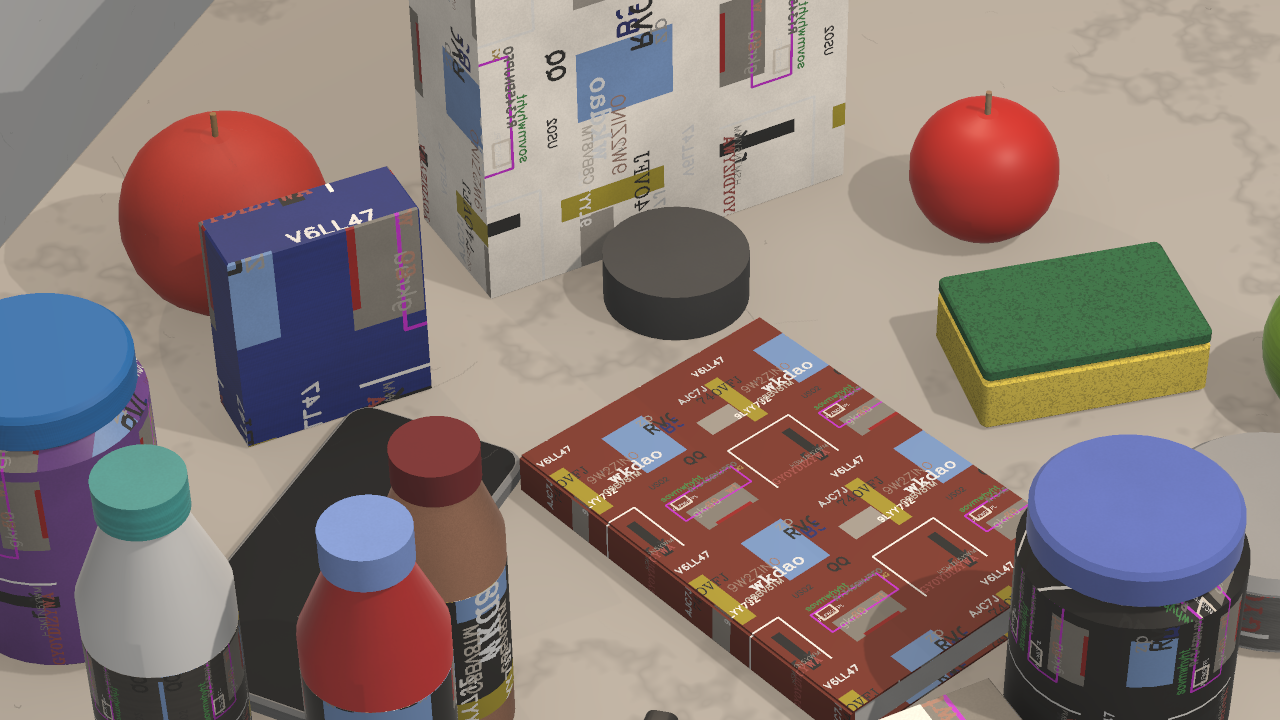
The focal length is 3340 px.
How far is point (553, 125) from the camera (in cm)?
128.9
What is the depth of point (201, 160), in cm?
127.6
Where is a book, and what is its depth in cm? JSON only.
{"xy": [793, 523], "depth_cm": 119.9}
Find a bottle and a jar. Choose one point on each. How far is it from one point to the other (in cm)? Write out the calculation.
Bottle: at (157, 598), depth ≈ 102.6 cm
Jar: at (1127, 585), depth ≈ 106.3 cm
Difference across the image ≈ 30.3 cm
Depth difference = 106.3 − 102.6 = 3.7 cm
Distance = √(difference across the image² + depth difference²) = √(30.3² + 3.7²) = 30.5 cm
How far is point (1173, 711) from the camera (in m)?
1.10
